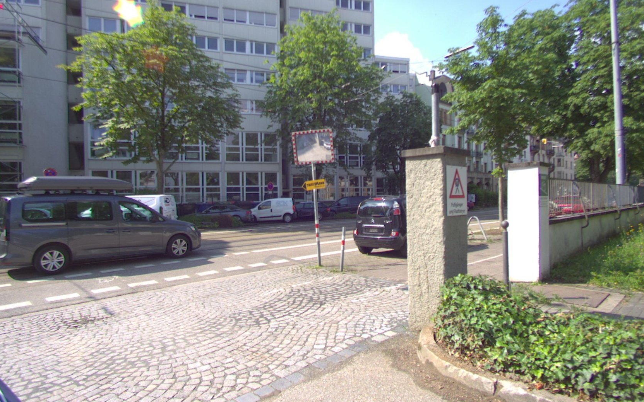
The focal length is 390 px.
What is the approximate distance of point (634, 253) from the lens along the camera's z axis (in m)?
8.01

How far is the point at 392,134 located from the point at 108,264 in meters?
31.5

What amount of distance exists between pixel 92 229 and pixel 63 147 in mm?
25471

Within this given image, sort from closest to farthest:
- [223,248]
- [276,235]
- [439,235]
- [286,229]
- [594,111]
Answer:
1. [439,235]
2. [223,248]
3. [276,235]
4. [286,229]
5. [594,111]

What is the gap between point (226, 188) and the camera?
34.9 meters

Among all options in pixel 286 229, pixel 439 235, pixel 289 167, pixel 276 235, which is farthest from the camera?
pixel 289 167

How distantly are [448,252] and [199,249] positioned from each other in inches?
283

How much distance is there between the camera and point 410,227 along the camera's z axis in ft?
31.7

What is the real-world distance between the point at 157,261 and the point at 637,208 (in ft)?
40.4

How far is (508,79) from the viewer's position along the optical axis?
154 inches

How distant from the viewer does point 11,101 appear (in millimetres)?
21352

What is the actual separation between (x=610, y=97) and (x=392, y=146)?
17.5 m

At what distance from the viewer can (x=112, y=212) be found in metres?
9.92

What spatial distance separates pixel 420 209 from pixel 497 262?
2.05 meters

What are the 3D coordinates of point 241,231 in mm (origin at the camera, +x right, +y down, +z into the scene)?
(-3586, 1324, 17082)

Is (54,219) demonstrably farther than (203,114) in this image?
No

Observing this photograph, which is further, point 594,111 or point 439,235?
point 594,111

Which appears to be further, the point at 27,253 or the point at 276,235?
the point at 276,235

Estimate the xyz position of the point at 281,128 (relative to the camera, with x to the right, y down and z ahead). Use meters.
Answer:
(-3.46, -6.00, 32.42)

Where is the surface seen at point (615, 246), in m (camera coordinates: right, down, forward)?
(5.40, 0.81, 7.40)

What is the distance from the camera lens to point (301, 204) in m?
25.9

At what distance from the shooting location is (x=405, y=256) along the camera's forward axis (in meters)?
10.1

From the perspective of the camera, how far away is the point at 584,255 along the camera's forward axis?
5815mm
